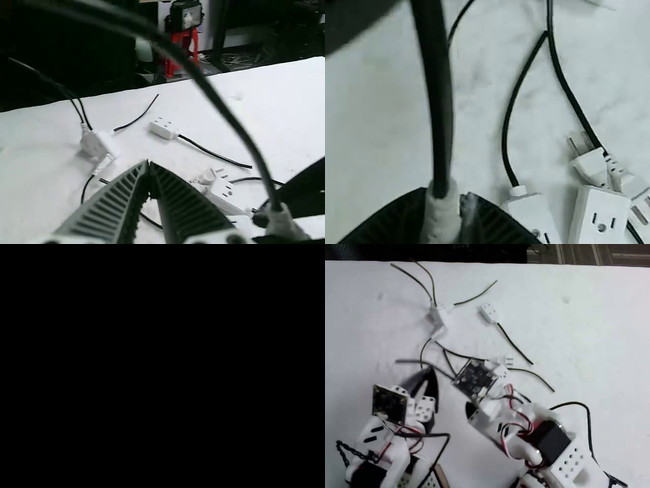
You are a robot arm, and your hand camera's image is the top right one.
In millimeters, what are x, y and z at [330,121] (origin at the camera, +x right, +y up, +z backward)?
(-110, 0, -265)

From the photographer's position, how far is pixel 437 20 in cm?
8.4

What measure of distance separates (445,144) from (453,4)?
230mm

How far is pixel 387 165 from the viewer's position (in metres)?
0.262

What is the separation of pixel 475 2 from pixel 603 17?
10.6 centimetres

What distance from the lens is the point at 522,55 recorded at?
12.11 inches

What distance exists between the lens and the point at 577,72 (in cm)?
31.0

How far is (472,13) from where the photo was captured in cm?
31.2

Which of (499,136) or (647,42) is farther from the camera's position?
(647,42)

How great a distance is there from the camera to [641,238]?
0.275m

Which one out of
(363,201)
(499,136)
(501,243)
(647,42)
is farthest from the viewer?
(647,42)

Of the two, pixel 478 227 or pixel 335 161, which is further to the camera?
pixel 335 161

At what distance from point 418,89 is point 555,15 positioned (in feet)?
0.421

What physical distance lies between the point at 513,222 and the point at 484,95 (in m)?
0.182

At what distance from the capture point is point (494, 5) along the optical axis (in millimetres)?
318

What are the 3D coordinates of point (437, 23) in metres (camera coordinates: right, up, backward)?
(-0.011, 0.021, -0.085)

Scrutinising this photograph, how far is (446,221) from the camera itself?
0.115 m

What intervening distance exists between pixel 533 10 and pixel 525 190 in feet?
0.496

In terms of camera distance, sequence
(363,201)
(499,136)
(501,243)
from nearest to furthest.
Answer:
(501,243), (363,201), (499,136)

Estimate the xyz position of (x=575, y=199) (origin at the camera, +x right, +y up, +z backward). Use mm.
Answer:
(63, -55, -276)

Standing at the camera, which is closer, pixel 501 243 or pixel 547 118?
pixel 501 243

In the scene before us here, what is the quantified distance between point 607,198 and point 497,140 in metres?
0.084

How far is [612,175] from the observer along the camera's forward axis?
28.0 centimetres
